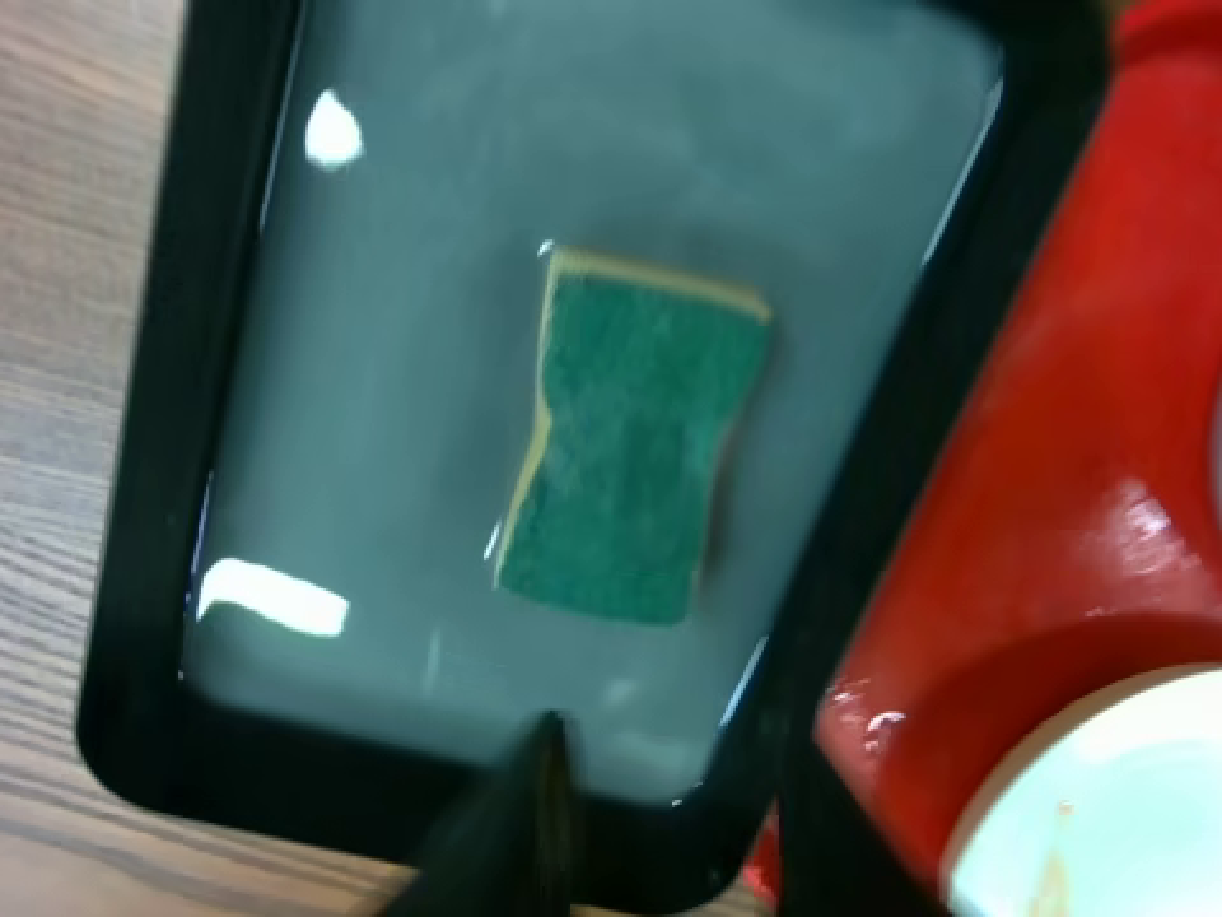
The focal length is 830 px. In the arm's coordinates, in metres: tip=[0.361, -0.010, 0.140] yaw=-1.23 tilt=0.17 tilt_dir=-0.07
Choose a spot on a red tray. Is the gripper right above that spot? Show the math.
Red tray: at (1065, 587)
Where the gripper would land: (638, 453)
Offset right in the picture ≈ 0.137 m
Offset up in the picture ≈ -0.054 m
Picture right, in the arm's axes = (cos(yaw), sin(yaw)) = (cos(-1.23), sin(-1.23)) = (0.334, -0.942)
Picture up, in the arm's axes = (-sin(yaw), cos(yaw)) = (0.942, 0.334)
Move = offset right * picture right + offset up * picture up = 0.137 * (0.334, -0.942) + (-0.054) * (0.942, 0.334) = (-0.005, -0.147) m
Goal = tip + move = (0.361, -0.010) + (-0.005, -0.147) = (0.356, -0.157) m
Length of the move = sqrt((-0.005)^2 + (-0.147)^2) = 0.147 m
Lined up (within 0.02 m)? 0.147 >= 0.02, so no
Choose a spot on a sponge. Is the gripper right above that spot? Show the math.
Sponge: at (653, 352)
Where the gripper would land: (638, 453)
Offset right in the picture ≈ 0.004 m
Offset up in the picture ≈ 0.026 m
Picture right, in the arm's axes = (cos(yaw), sin(yaw)) = (cos(-1.23), sin(-1.23)) = (0.334, -0.942)
Picture up, in the arm's axes = (-sin(yaw), cos(yaw)) = (0.942, 0.334)
Move = offset right * picture right + offset up * picture up = 0.004 * (0.334, -0.942) + 0.026 * (0.942, 0.334) = (0.026, 0.005) m
Goal = tip + move = (0.361, -0.010) + (0.026, 0.005) = (0.387, -0.005) m
Length of the move = sqrt(0.026^2 + 0.005^2) = 0.026 m
Lined up (within 0.02 m)? 0.026 >= 0.02, so no
